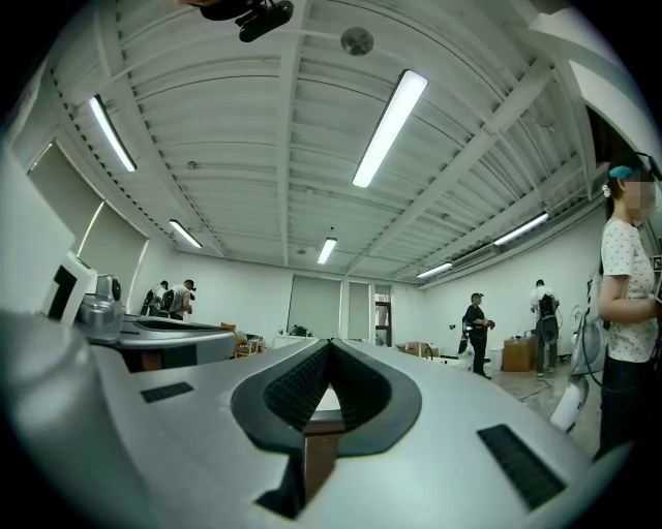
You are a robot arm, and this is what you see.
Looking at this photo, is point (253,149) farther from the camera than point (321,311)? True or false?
False
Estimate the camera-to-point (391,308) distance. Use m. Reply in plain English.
It's about 4.94 meters away.
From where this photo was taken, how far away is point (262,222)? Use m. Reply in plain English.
Maybe 2.82 meters.
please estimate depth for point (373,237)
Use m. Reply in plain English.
It's roughly 3.12 meters from the lens.
